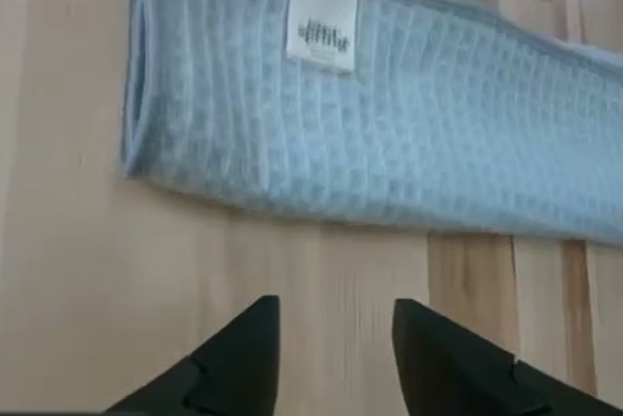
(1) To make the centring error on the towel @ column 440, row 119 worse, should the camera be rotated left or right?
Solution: Left
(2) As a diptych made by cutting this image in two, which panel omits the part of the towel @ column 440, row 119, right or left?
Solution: Left
